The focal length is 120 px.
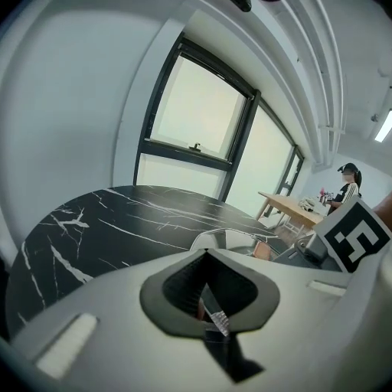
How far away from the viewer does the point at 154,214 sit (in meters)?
0.359

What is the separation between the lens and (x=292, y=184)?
8.383 ft

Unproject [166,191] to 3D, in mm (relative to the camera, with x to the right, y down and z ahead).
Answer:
(-146, -21, 560)

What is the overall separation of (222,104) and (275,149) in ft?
4.140

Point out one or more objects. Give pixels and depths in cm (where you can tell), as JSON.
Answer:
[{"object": "person", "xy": [347, 187]}, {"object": "lid", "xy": [225, 233], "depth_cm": 36.0}]

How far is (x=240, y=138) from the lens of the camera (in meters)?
1.042

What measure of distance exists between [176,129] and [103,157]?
0.608 meters

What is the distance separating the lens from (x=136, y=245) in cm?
23.2

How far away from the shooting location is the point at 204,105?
82.2 centimetres

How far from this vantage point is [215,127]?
96.6cm

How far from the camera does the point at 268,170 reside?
5.475 ft

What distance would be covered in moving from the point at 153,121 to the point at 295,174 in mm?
3529

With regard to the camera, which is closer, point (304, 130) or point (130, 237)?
point (130, 237)

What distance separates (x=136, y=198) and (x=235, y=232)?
384mm

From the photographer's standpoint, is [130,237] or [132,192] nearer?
[130,237]

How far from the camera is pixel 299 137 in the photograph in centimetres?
143.1

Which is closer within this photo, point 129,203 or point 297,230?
point 129,203

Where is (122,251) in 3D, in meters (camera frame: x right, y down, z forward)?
(-0.151, 0.116, 0.205)
